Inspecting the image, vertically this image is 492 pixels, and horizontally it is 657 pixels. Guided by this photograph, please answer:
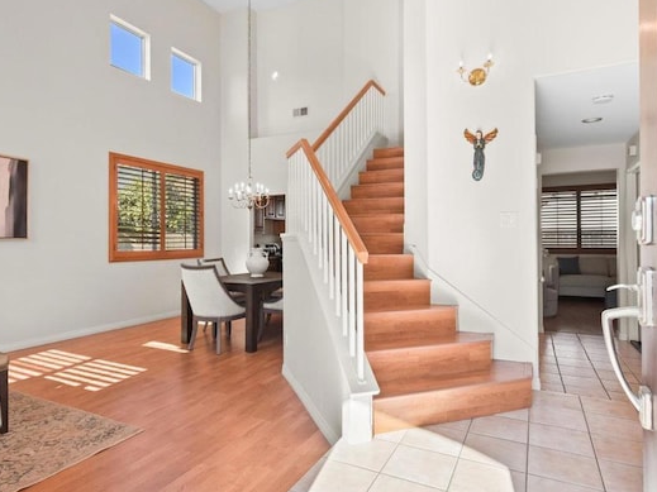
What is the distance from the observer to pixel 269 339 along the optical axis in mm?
4983

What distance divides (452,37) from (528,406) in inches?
121

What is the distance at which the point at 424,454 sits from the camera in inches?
88.7

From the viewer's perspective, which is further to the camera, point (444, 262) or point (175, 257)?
point (175, 257)

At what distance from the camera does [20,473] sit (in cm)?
218

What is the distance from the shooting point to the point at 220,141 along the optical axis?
7.83 m

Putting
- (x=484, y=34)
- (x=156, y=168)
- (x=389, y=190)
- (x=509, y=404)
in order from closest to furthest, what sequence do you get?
(x=509, y=404)
(x=484, y=34)
(x=389, y=190)
(x=156, y=168)

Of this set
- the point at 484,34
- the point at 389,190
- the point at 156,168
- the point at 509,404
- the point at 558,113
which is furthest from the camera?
the point at 156,168

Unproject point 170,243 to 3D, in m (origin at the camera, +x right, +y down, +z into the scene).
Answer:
(-2.70, -0.05, 6.83)

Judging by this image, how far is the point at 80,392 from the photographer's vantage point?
335 centimetres

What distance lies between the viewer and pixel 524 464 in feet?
7.12

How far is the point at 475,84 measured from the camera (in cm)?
345

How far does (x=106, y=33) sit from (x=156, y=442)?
18.6 feet

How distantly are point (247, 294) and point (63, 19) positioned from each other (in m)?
4.33

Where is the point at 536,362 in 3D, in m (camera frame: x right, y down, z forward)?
(1.69, 0.95, 3.30)

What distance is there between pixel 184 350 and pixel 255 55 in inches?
240

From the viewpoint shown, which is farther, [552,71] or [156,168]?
[156,168]

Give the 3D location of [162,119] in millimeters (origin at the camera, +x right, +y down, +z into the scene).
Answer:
(-2738, -2093, 6560)

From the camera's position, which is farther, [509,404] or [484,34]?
[484,34]

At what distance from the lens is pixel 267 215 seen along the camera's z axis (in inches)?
350

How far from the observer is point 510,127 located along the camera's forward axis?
132 inches

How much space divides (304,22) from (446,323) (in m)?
6.79

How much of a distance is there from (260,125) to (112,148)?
3.03 m
